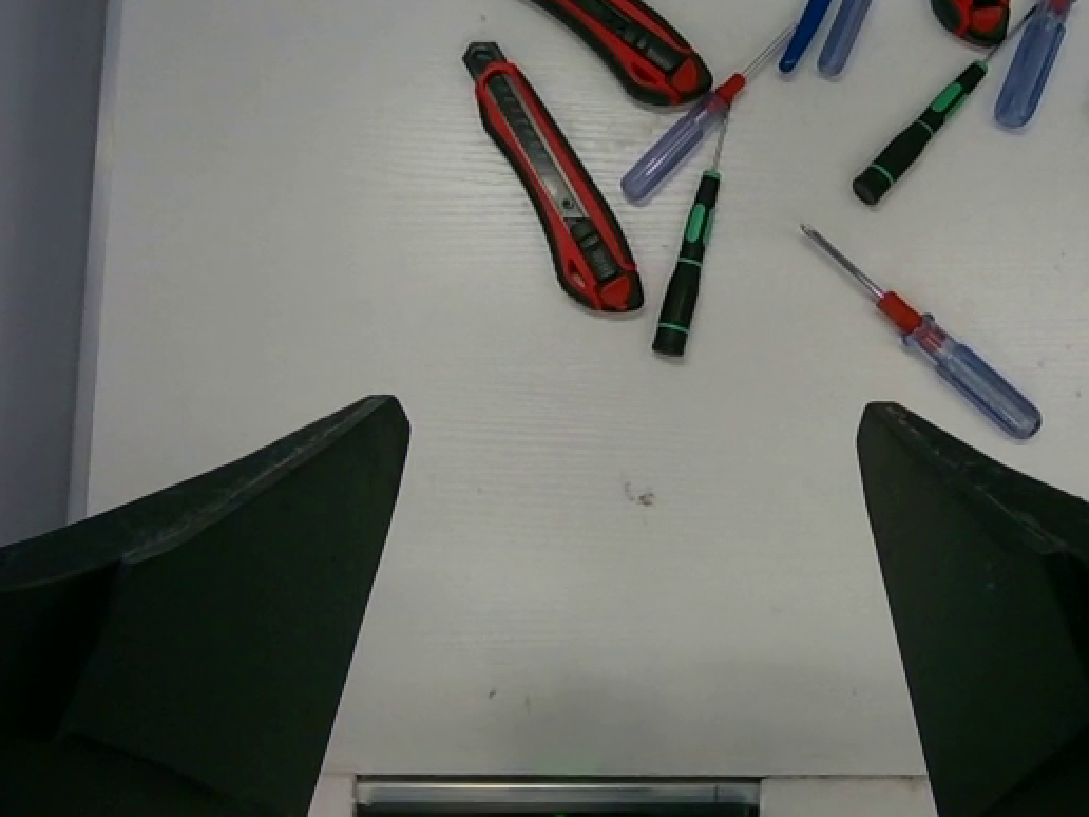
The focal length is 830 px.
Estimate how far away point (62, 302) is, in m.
0.432
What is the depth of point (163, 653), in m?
0.079
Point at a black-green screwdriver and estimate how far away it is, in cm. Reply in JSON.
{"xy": [680, 294], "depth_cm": 41.5}
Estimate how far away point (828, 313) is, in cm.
42.9
